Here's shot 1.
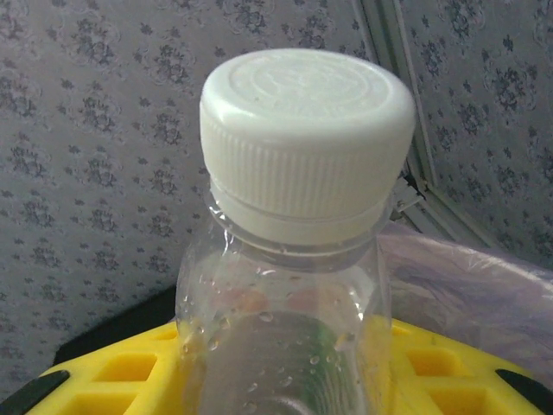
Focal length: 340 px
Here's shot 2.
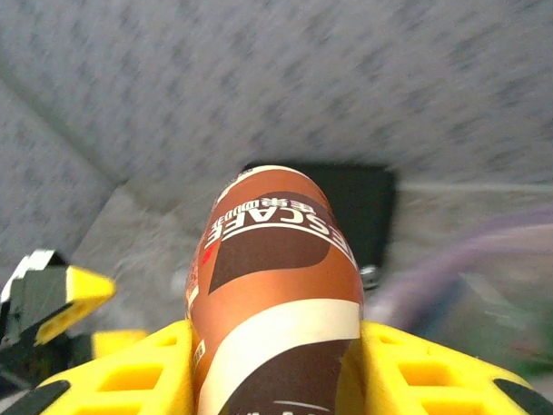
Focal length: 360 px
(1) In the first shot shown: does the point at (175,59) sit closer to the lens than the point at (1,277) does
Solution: Yes
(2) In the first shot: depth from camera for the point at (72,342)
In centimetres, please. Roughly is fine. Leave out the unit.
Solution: 63
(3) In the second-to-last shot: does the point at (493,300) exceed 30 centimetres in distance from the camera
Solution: No
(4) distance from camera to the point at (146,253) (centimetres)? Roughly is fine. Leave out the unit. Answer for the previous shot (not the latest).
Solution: 58
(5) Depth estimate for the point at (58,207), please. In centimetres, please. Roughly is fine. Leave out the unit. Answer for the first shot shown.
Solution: 49
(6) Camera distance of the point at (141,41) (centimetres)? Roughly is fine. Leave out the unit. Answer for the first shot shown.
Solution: 39
